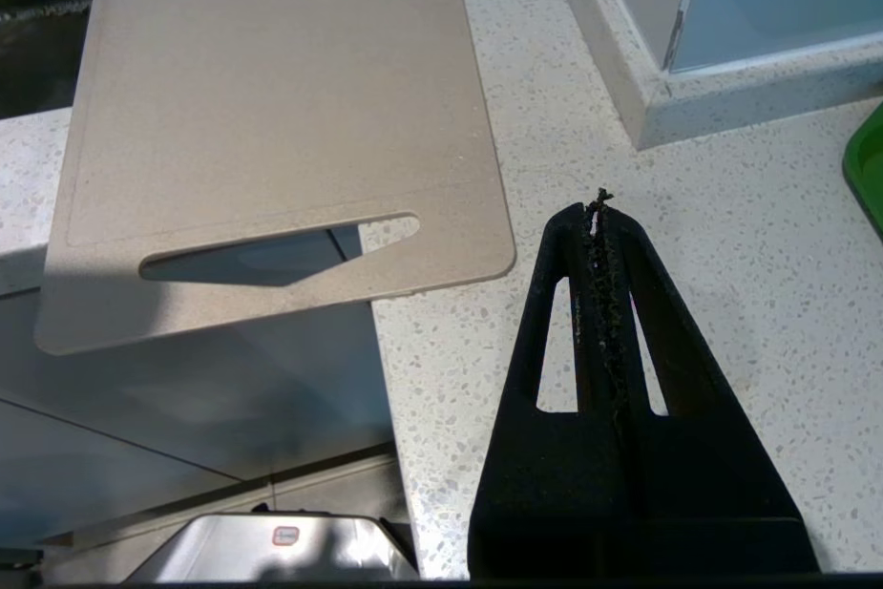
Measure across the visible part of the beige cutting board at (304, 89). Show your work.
Physical span ≈ 24.8 cm
Edge pixels: (70, 131), (475, 60)
Span in pixels = √((475 - 70)² + (131 - 60)²) = 411 px
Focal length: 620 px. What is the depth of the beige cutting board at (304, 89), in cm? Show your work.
Distance = focal length × physical span / span in pixels = 620 × 24.8 / 411 = 37.4 cm
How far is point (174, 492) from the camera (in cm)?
91.3
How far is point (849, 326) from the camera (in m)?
0.32
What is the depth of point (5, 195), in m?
0.35
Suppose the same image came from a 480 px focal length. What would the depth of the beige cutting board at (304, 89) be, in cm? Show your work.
Distance = focal length × physical span / span in pixels = 480 × 24.8 / 411 = 29.0 cm
